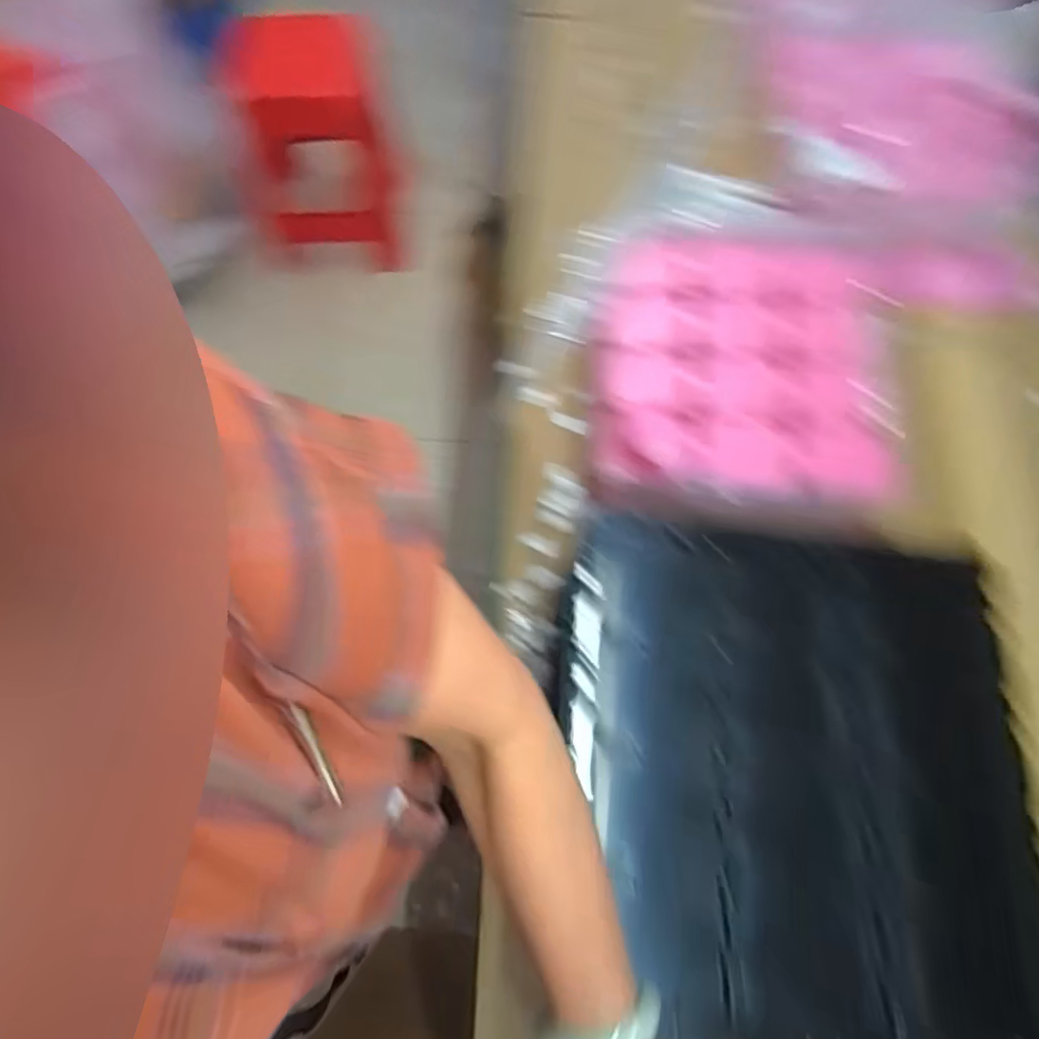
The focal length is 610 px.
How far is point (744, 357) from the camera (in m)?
0.641
